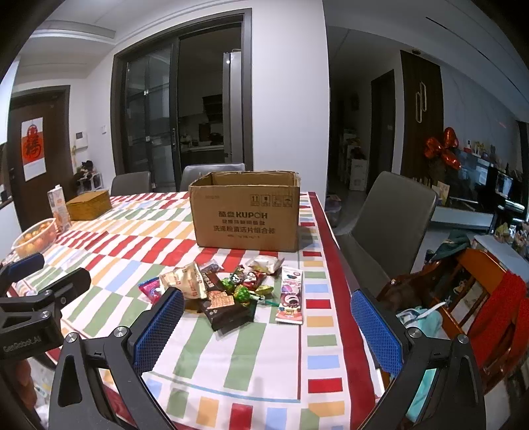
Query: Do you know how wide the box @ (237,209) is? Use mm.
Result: 226 mm.
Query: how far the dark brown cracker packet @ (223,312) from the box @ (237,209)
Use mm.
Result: 214 mm.
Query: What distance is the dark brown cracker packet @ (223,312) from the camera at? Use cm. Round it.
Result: 26 cm.
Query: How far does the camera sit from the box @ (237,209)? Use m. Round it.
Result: 0.41 m.
